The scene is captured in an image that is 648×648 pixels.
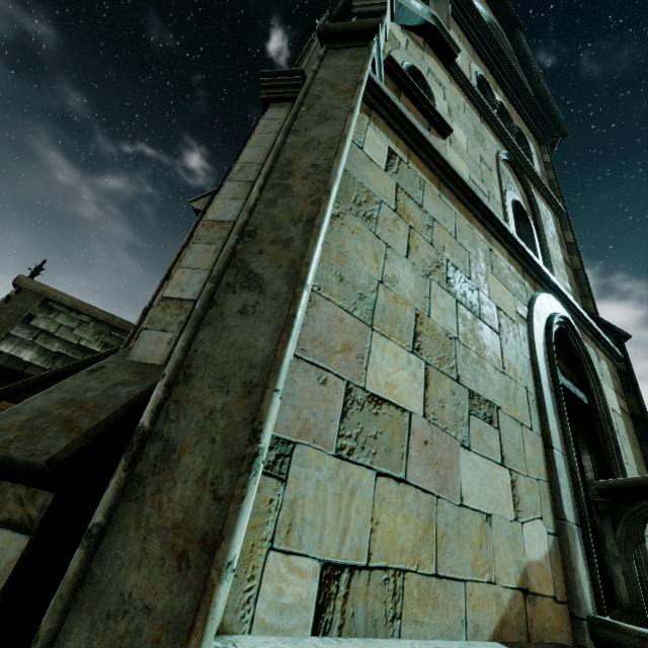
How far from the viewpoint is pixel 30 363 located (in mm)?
9445

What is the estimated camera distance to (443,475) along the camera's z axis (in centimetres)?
231

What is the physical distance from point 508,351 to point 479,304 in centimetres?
65

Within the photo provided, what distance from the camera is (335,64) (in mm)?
3363

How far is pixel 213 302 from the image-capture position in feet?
5.90

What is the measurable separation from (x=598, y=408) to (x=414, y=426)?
174 inches

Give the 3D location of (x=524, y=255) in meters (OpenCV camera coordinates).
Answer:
(3.03, -1.03, 4.88)

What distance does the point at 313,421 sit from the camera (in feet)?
5.87

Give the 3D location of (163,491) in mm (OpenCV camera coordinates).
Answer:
(-639, 667, 1290)

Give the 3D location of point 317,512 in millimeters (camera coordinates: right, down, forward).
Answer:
(-33, 952, 1634)

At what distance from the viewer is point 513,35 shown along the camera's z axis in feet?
40.1

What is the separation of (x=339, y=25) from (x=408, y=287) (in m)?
3.04

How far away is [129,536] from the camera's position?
1.22 meters

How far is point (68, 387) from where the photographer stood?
117 inches

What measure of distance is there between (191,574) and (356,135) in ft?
11.2

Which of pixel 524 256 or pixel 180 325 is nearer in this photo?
pixel 180 325

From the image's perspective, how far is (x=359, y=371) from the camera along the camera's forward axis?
2.13 m

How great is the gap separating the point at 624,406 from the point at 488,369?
4.97 m

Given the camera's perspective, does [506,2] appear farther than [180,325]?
Yes

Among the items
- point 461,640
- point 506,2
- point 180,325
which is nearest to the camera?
point 461,640

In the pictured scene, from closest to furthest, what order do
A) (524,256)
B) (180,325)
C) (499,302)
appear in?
(180,325)
(499,302)
(524,256)

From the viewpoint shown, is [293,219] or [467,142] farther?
[467,142]

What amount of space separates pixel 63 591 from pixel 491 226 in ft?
17.2
